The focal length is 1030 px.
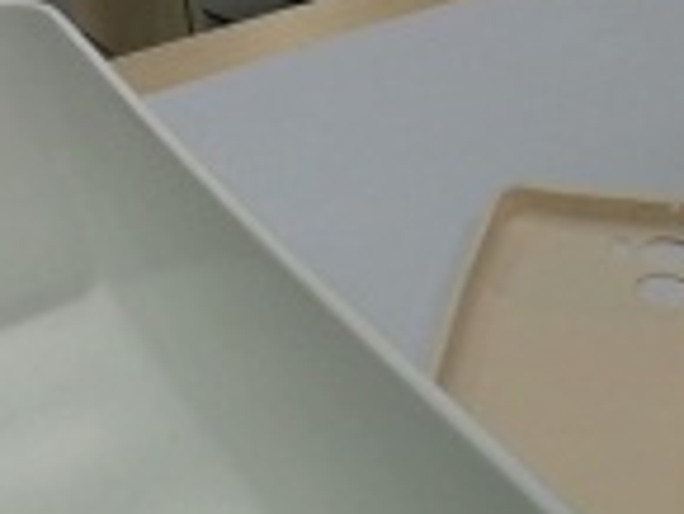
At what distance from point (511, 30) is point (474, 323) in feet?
0.760

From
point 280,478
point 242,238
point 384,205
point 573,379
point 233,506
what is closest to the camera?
point 242,238

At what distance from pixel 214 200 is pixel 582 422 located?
132 mm

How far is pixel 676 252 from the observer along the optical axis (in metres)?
0.353

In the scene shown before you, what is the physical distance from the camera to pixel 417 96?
45.9 centimetres

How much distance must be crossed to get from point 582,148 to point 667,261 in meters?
0.082

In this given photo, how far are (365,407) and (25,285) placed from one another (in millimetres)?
177

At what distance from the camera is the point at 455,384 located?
0.301 metres

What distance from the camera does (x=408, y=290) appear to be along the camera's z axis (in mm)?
343

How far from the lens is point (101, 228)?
31.1cm

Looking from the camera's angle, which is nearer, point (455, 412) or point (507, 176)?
point (455, 412)

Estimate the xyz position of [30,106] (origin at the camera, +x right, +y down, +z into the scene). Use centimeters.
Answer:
(-8.8, -4.2, 30.0)

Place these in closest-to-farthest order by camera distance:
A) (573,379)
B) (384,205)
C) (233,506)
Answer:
(233,506) → (573,379) → (384,205)

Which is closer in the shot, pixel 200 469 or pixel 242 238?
pixel 242 238

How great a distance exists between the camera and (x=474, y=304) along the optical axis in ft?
1.091

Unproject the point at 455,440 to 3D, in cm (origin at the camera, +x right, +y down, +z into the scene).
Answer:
(1.7, 2.8, 15.2)

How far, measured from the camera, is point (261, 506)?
0.836ft

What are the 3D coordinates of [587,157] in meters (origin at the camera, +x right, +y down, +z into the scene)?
(0.098, -0.039, 0.408)

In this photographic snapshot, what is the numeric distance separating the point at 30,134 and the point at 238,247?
0.402ft

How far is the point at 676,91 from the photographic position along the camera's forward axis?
1.477 ft

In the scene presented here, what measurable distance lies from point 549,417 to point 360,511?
107 mm

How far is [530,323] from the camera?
323 mm
